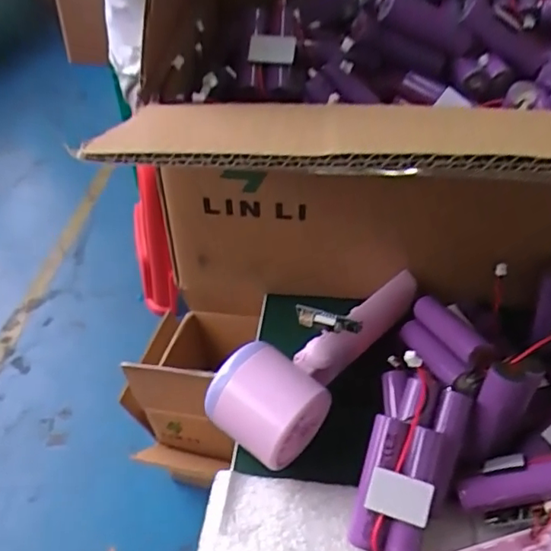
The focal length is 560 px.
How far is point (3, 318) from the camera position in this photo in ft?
4.151

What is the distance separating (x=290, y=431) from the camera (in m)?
0.301

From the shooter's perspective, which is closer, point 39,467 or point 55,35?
point 39,467

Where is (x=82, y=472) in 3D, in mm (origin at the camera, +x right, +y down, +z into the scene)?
(-367, 376, 1073)

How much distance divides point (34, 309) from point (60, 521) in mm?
531

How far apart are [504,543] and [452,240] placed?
17.7 cm

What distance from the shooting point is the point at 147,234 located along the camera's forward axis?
3.927 feet

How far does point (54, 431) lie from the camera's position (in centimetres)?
112.1

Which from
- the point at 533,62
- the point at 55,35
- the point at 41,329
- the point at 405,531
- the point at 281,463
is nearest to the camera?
the point at 405,531

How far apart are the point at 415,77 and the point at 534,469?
0.893 feet

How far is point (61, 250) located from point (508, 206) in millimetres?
1342

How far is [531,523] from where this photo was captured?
0.929 ft

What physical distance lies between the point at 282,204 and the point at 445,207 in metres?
0.100

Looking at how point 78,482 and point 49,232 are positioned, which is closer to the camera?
point 78,482

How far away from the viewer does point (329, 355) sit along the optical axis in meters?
0.342

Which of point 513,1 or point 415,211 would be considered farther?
point 513,1

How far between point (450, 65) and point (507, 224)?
0.135 meters

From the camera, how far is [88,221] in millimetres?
1451

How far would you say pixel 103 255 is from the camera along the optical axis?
4.759 feet

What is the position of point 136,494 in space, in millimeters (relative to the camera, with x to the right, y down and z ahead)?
(-260, 410, 1057)

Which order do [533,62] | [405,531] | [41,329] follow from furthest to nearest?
[41,329]
[533,62]
[405,531]

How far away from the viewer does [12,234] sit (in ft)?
5.161

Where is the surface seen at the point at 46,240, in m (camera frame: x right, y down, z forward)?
(-0.626, -0.097, 1.544)
